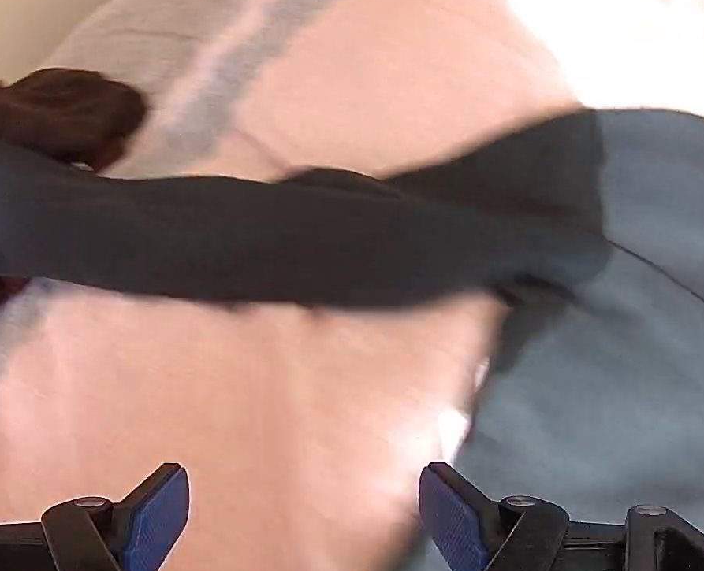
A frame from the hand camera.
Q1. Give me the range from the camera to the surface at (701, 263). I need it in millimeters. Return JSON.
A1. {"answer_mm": 304}

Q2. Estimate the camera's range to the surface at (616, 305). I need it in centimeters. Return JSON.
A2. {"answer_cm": 29.7}

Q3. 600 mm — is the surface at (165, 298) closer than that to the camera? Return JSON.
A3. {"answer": true}

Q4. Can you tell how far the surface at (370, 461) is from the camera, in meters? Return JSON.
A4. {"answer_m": 0.270}

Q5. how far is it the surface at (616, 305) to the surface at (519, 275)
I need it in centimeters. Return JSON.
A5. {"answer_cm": 5.8}

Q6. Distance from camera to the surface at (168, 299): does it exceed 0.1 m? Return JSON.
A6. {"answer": true}

